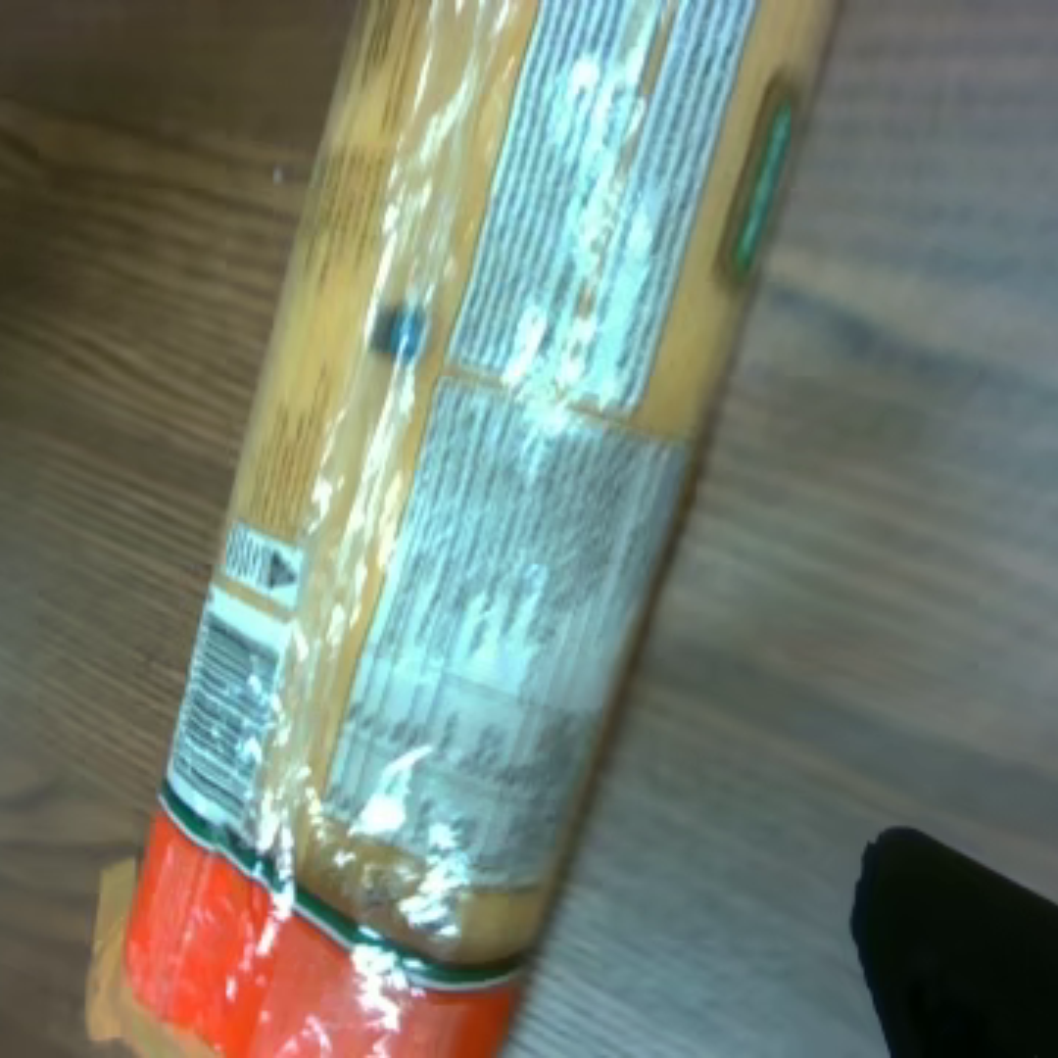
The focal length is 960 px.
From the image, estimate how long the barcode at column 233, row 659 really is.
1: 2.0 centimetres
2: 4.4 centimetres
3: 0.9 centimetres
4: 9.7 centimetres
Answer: 2
